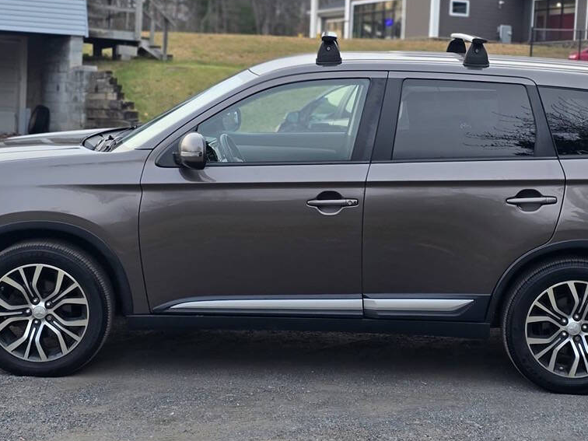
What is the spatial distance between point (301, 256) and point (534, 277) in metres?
1.26

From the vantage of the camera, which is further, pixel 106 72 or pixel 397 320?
pixel 106 72

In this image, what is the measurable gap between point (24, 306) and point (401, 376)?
214 centimetres

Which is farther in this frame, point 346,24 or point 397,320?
point 346,24

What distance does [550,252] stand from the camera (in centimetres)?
554

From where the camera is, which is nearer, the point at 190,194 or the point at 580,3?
the point at 190,194

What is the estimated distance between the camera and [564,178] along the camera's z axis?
554 cm

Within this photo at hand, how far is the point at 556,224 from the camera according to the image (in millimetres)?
5519

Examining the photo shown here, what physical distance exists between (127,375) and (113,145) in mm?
1311

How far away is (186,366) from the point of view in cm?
608

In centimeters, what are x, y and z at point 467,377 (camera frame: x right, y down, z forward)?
(100, 90, 596)

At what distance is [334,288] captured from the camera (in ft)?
18.4

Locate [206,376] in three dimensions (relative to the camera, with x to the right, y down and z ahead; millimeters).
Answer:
(-491, 878, 5879)

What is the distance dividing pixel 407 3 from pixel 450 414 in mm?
41694

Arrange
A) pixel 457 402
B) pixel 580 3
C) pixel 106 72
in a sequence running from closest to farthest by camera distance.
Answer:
1. pixel 457 402
2. pixel 106 72
3. pixel 580 3

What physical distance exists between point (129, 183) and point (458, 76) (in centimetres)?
190

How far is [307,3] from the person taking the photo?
228 ft

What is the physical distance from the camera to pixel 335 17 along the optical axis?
5520 cm

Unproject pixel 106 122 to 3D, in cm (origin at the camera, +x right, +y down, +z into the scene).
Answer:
(-440, -230, 2443)

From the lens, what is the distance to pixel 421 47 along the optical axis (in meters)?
37.4

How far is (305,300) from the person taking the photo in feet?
18.4

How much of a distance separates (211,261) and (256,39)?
3270cm

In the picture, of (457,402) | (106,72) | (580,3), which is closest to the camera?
(457,402)
